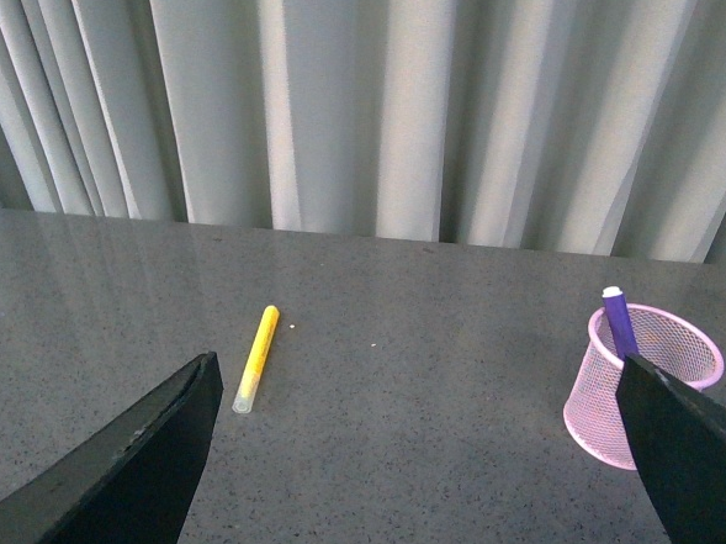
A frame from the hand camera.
> The spot at pixel <619, 154> is it farther from camera than the spot at pixel <247, 402>?
Options: Yes | No
Yes
> The spot at pixel <243, 313> and the spot at pixel <528, 226>: which one is nearer to the camera?
Options: the spot at pixel <243, 313> | the spot at pixel <528, 226>
the spot at pixel <243, 313>
> Need depth of the spot at pixel <380, 264> from the camera.
Options: 120.1cm | 62.2cm
62.2cm
> Using depth, how far is the spot at pixel <243, 313> from the spot at pixel <512, 3>?
Options: 12.5cm | 23.3cm | 43.7cm | 81.8cm
43.7cm
> What is the depth separation between the spot at pixel <512, 3> and the spot at pixel <10, 119>, the farther of the two?
Options: 16.5cm | 25.6cm | 10.6cm
10.6cm
